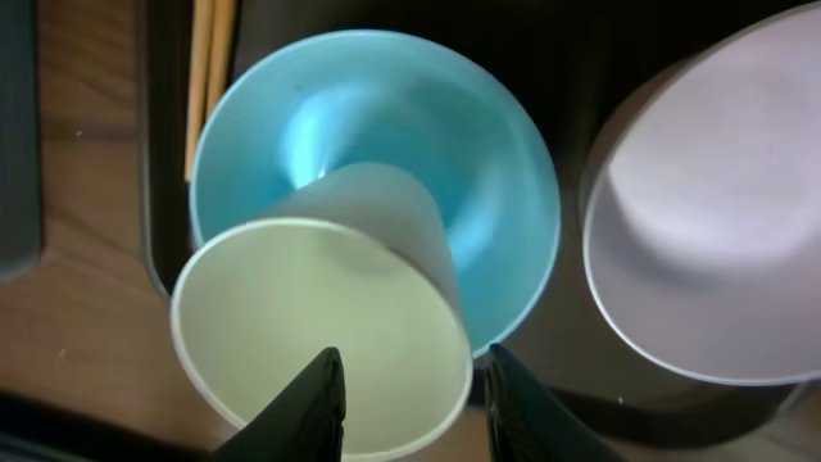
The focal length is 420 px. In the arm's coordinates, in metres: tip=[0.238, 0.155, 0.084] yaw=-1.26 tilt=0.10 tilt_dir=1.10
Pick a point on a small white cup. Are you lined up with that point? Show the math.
Small white cup: at (295, 320)
Going straight down, the gripper lands at: (424, 230)
Error right in the image ≈ -0.039 m
Error up in the image ≈ -0.012 m
Image right, in the arm's axes = (cos(yaw), sin(yaw)) = (cos(-1.26), sin(-1.26)) = (0.306, -0.952)
Image up, in the arm's axes = (-sin(yaw), cos(yaw)) = (0.952, 0.306)
Move = error right × image right + error up × image up = -0.039 × (0.306, -0.952) + (-0.012) × (0.952, 0.306) = (-0.023, 0.033) m
Goal = tip + move = (0.238, 0.155) + (-0.023, 0.033) = (0.215, 0.188) m
Distance to move = √((-0.023)² + 0.033²) = 0.040 m
Lined up (within 0.02 m)? 0.040 ≥ 0.02, so no
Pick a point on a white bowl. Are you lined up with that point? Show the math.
White bowl: at (719, 220)
Going straight down, the gripper lands at: (424, 230)
Error right in the image ≈ 0.122 m
Error up in the image ≈ 0.010 m
Image right, in the arm's axes = (cos(yaw), sin(yaw)) = (cos(-1.26), sin(-1.26)) = (0.306, -0.952)
Image up, in the arm's axes = (-sin(yaw), cos(yaw)) = (0.952, 0.306)
Move = error right × image right + error up × image up = 0.122 × (0.306, -0.952) + 0.010 × (0.952, 0.306) = (0.047, -0.113) m
Goal = tip + move = (0.238, 0.155) + (0.047, -0.113) = (0.285, 0.042) m
Distance to move = √(0.047² + (-0.113)²) = 0.122 m
Lined up (within 0.02 m)? 0.122 ≥ 0.02, so no
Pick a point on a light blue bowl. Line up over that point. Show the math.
Light blue bowl: at (488, 153)
Going straight down, the gripper lands at: (424, 230)
Error right in the image ≈ 0.025 m
Error up in the image ≈ 0.037 m
Image right, in the arm's axes = (cos(yaw), sin(yaw)) = (cos(-1.26), sin(-1.26)) = (0.306, -0.952)
Image up, in the arm's axes = (-sin(yaw), cos(yaw)) = (0.952, 0.306)
Move = error right × image right + error up × image up = 0.025 × (0.306, -0.952) + 0.037 × (0.952, 0.306) = (0.043, -0.012) m
Goal = tip + move = (0.238, 0.155) + (0.043, -0.012) = (0.281, 0.143) m
Distance to move = √(0.043² + (-0.012)²) = 0.045 m
Lined up to begin with (within 0.02 m)? 0.045 ≥ 0.02, so no
